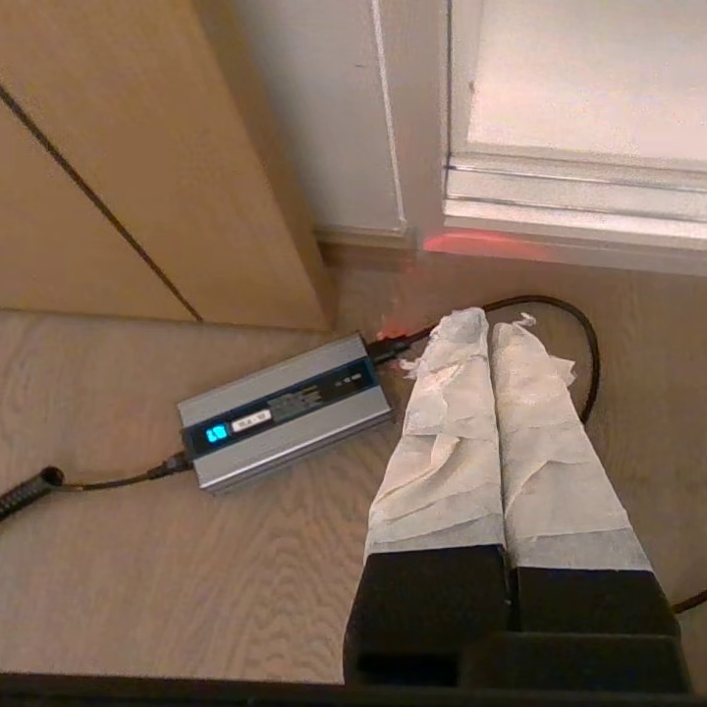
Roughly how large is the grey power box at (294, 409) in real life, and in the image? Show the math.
Real span ≈ 21.9 cm
Opposite edges: (187, 452), (376, 377)
Apparent span = sqrt((376 - 187)^2 + (452 - 377)^2) = 203 px
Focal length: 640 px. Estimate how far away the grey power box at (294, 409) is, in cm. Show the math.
Depth = focal length * real span / apparent span = 640 * 21.9 / 203 = 69.0 cm
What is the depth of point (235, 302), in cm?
71.7
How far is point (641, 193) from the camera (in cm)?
76.6
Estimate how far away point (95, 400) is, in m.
0.774
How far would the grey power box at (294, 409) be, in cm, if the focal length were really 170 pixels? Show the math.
Depth = focal length * real span / apparent span = 170 * 21.9 / 203 = 18.3 cm
